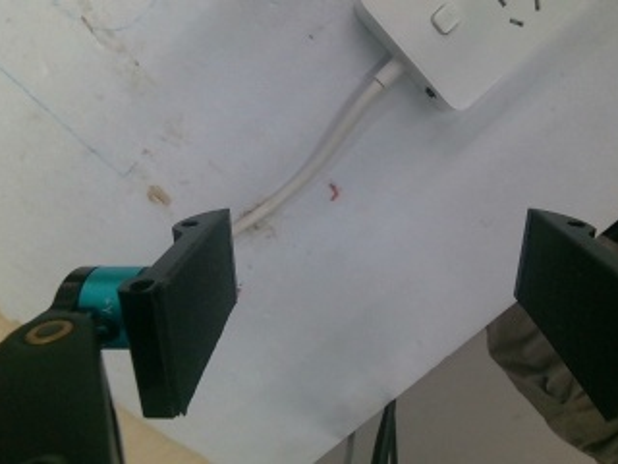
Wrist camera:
What's the 3D distance the point at (265,231) to the point at (170,41), in millimetres? Reply in plain English.

About 126 mm apart.

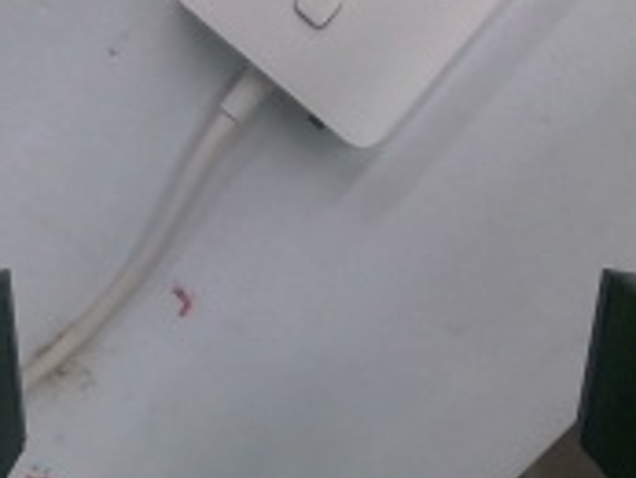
What's the 3D distance the point at (619,200) to the point at (56,233), in millimetres? Reply in plain English.

About 205 mm apart.

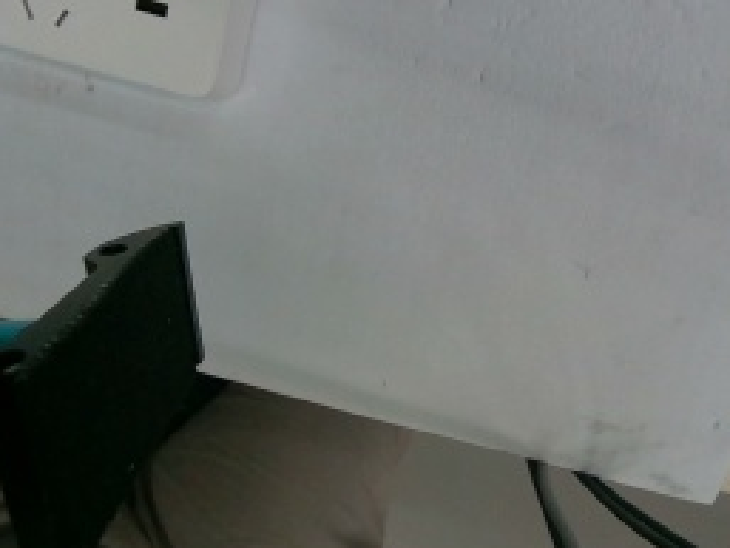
What's the 3D distance the point at (58,44) to the point at (109,49), in millimetres? Reply in plain English.

About 21 mm apart.

